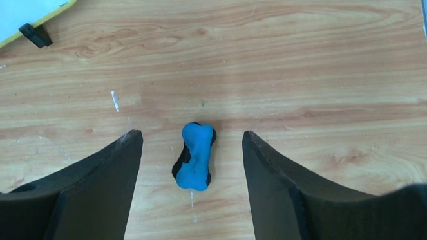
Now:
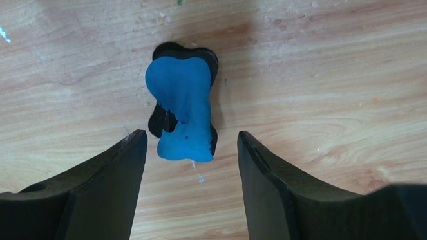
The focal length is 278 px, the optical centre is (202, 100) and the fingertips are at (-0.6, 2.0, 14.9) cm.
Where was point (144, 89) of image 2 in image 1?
[175, 145]
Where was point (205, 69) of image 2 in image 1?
[210, 132]
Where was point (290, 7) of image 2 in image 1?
[251, 113]
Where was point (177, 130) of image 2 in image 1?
[190, 163]
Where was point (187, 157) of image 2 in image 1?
[191, 186]
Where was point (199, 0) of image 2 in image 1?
[211, 105]
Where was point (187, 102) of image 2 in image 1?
[199, 149]
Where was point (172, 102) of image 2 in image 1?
[191, 148]
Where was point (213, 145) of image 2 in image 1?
[208, 179]
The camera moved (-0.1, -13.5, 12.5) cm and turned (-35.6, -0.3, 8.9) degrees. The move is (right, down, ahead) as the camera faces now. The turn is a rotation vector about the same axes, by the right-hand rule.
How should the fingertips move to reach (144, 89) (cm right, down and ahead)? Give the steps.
Same point in image 1: (175, 145)
Lens distortion: small
Without the rotation = (175, 145) rotated by (35.6, 0.3, -8.9) degrees = (167, -33)
Parallax in y = -33 - 89 = -122 px
Pixels from centre = -33 - 100 = -133 px
Depth = (focal length * move down - pixels from centre * move ahead) / parallax = (278 * (-13.5) - (-133) * 12.5) / (-122) = (-3753 - (-1662.5)) / (-122) = -2090.5 / (-122) = 17.1 cm
Right of the camera = (x - centre x) * depth / focal length = (144 - 202) * 17.1 / 278 = -3.6 cm
Down from the camera = (y - centre y) * depth / focal length = (89 - 100) * 17.1 / 278 = -0.7 cm
Offset = (right, down, depth) - fingertips = (-3.6, -0.7, 17.1) - (-0.6, 2.0, 14.9) = (-3.0, -2.7, 2.2) cm
Between the fingers? no
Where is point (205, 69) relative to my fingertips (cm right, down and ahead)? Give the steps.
Same point in image 1: (210, 132)
Lens distortion: small
Without the rotation = (210, 132) rotated by (35.6, 0.3, -8.9) degrees = (203, -56)
Parallax in y = -56 - 69 = -125 px
Pixels from centre = -56 - 100 = -156 px
Depth = (focal length * move down - pixels from centre * move ahead) / parallax = (278 * (-13.5) - (-156) * 12.5) / (-125) = (-3753 - (-1950)) / (-125) = -1803 / (-125) = 14.4 cm
Right of the camera = (x - centre x) * depth / focal length = (205 - 202) * 14.4 / 278 = 0.2 cm
Down from the camera = (y - centre y) * depth / focal length = (69 - 100) * 14.4 / 278 = -1.6 cm
Offset = (right, down, depth) - fingertips = (0.2, -1.6, 14.4) - (-0.6, 2.0, 14.9) = (0.8, -3.6, -0.5) cm
Between the fingers? no
